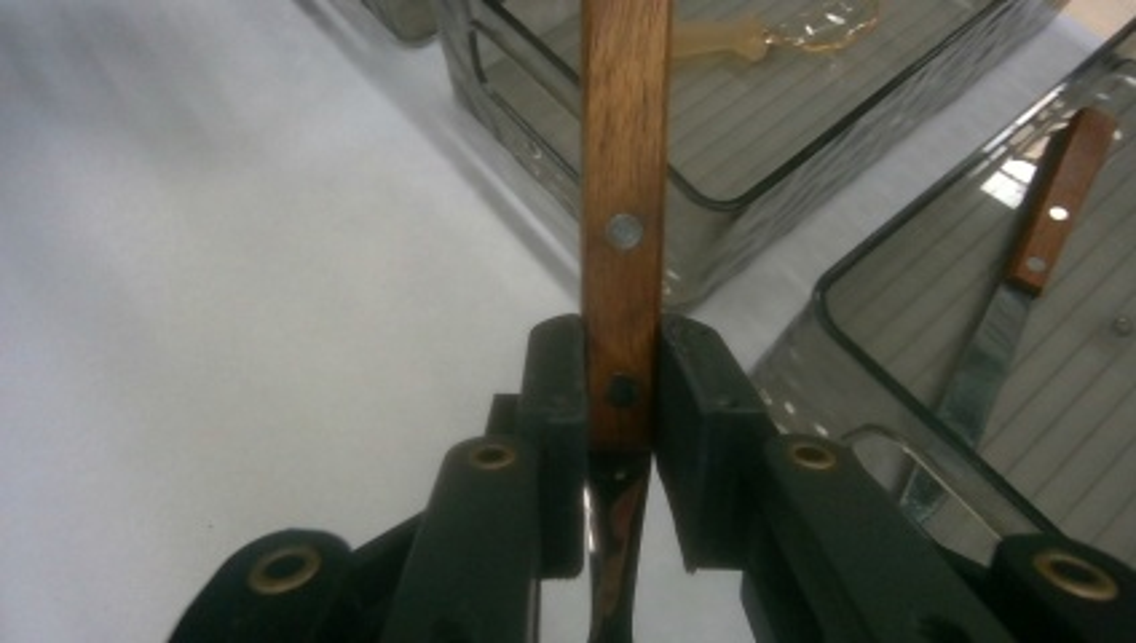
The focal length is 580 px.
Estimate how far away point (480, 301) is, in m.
0.227
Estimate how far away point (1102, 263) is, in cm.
22.8
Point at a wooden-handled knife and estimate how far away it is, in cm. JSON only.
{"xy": [1030, 269], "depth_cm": 21.5}
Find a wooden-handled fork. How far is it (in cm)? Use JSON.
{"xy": [622, 162], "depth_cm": 8.1}
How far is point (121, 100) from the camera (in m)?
0.265
